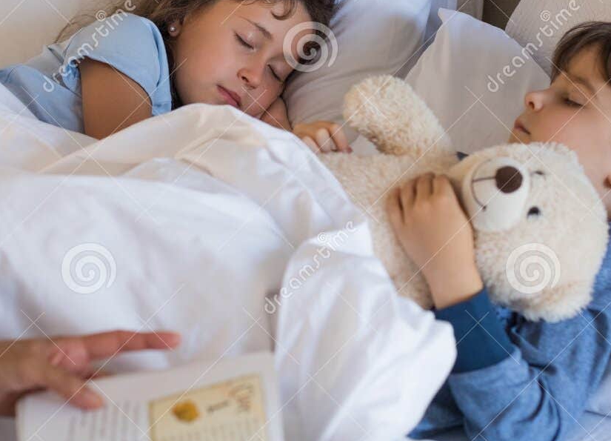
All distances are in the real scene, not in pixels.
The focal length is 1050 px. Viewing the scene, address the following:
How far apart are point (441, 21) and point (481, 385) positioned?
623 millimetres

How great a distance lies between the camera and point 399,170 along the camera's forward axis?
3.41 feet

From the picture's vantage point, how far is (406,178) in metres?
1.03

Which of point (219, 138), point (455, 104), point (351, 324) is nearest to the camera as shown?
point (351, 324)

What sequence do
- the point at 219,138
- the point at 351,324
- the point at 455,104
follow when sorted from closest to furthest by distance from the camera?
the point at 351,324
the point at 219,138
the point at 455,104

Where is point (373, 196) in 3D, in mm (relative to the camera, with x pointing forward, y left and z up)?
(1011, -64, 23)

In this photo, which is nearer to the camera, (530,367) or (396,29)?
(530,367)

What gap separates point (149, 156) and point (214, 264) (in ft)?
0.71

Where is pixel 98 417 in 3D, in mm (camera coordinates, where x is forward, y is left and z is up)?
(715, 142, -135)

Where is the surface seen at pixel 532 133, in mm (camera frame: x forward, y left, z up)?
(1105, -233, 90)

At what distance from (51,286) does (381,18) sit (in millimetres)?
737

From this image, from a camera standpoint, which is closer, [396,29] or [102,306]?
[102,306]

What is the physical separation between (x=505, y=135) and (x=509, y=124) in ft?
0.06

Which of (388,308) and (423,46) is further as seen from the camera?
(423,46)

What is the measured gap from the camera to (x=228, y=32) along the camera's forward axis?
1345 mm

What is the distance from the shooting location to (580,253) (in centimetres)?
96

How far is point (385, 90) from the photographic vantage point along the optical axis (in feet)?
3.53

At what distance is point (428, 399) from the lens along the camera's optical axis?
852mm

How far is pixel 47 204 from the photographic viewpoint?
826 mm

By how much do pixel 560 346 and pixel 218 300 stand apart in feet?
1.15

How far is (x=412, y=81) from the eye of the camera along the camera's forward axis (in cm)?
133

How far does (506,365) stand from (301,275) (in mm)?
230

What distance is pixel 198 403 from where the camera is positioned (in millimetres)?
706
